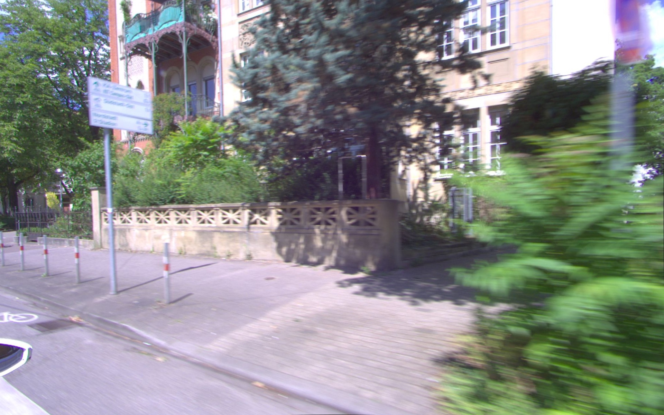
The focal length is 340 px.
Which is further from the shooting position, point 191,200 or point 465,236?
point 191,200

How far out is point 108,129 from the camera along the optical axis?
574cm

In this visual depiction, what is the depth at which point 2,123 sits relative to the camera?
1864 cm

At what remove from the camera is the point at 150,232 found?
34.1 ft

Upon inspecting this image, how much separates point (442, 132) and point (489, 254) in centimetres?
325

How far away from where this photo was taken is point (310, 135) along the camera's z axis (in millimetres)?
6821

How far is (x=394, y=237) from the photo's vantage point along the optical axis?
682 cm

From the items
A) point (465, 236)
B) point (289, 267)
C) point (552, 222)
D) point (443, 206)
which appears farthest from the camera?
point (443, 206)

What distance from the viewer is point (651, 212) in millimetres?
1853

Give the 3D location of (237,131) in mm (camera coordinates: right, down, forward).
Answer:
(-2091, -1733, 7487)

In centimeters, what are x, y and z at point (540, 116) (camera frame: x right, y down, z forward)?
(317, -143, 517)

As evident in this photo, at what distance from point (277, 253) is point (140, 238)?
5.40 metres

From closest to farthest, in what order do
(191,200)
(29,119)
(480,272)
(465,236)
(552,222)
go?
1. (552,222)
2. (480,272)
3. (465,236)
4. (191,200)
5. (29,119)

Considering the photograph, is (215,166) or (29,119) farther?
(29,119)

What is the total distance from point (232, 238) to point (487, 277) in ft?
19.8

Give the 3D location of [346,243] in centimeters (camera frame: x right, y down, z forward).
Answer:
(29, 62, 726)

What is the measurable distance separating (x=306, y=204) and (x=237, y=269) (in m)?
2.04

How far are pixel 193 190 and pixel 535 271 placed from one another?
8.54 meters

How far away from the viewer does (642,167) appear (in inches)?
83.6

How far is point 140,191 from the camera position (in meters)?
10.8

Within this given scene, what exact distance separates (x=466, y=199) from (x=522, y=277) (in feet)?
13.9

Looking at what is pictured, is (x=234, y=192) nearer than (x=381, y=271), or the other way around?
(x=381, y=271)

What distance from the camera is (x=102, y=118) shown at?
567cm
